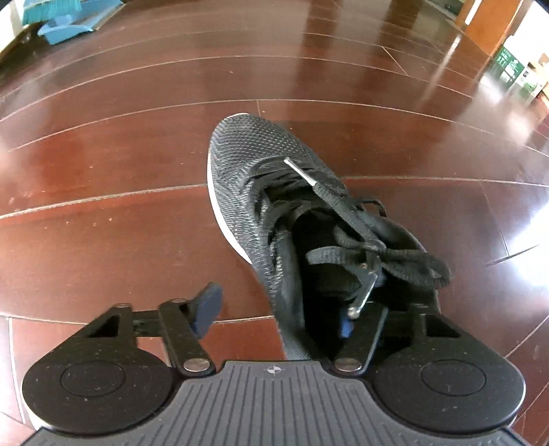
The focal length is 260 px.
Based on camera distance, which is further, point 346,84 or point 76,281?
point 346,84

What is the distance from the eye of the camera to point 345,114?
0.243 m

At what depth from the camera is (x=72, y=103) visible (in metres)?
0.209

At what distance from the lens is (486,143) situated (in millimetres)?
277

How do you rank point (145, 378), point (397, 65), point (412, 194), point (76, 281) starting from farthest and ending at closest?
point (397, 65)
point (412, 194)
point (76, 281)
point (145, 378)

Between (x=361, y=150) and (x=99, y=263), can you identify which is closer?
(x=99, y=263)

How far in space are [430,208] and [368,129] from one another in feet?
0.333

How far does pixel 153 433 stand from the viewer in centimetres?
3.5

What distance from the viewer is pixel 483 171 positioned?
251 millimetres

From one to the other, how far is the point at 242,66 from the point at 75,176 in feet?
0.698

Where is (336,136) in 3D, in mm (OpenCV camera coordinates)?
(58, -90, 231)

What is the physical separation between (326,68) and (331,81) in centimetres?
2.8

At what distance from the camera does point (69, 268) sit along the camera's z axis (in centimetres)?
15.6

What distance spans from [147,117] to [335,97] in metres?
0.198

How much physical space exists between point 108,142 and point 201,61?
14.6 centimetres

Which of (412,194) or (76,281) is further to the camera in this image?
(412,194)

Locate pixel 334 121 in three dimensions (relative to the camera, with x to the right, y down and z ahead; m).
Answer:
(0.059, -0.109, 0.238)

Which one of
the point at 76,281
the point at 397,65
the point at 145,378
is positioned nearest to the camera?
the point at 145,378

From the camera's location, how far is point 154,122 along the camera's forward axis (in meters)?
0.209

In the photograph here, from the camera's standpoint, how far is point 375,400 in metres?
0.044

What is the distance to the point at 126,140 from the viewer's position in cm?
19.9

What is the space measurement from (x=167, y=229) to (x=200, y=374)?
0.140 m

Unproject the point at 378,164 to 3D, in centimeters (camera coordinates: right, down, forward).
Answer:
(9.8, -6.3, 22.6)
